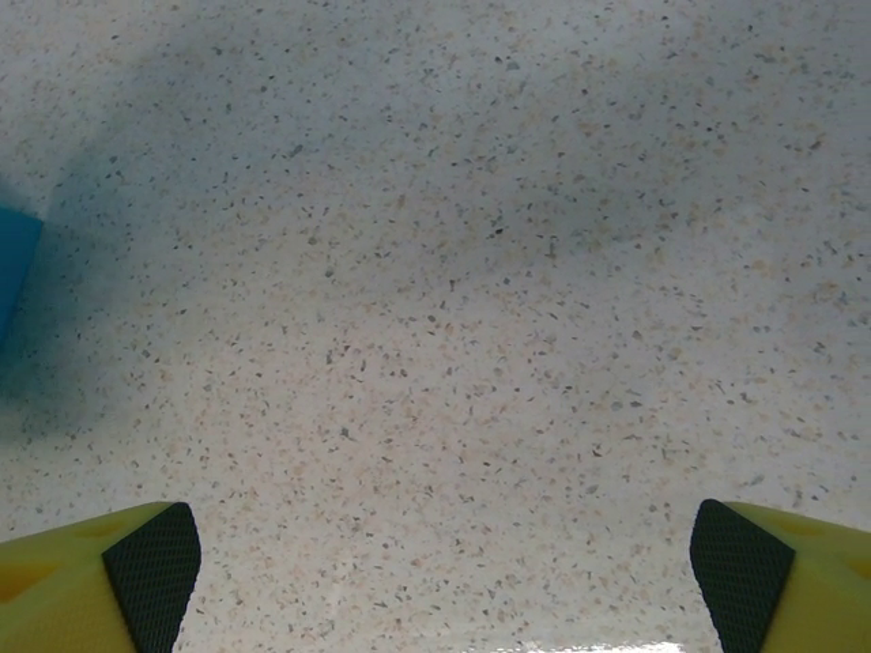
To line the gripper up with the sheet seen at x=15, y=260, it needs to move twenty-two centimetres left.
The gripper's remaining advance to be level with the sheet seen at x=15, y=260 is twenty centimetres.
